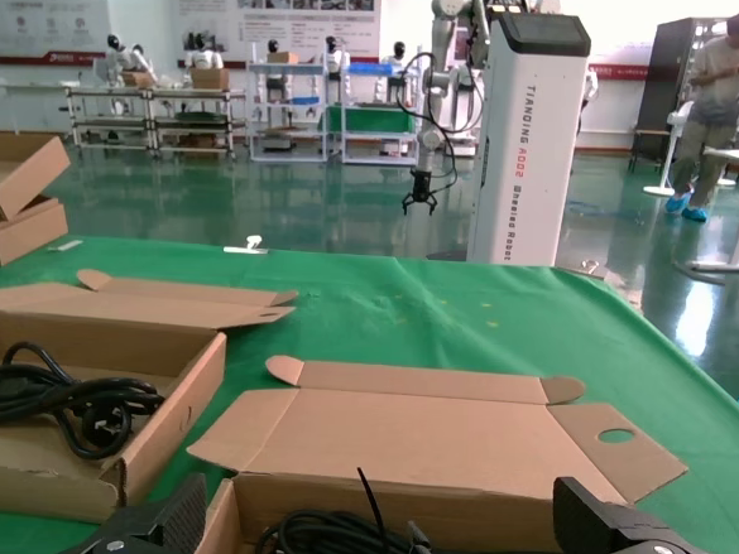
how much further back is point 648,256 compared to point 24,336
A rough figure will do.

2.4 m, approximately.

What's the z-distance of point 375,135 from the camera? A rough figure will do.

Point 375,135 sits about 4.6 m away.

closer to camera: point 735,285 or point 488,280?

Point 488,280 is closer.

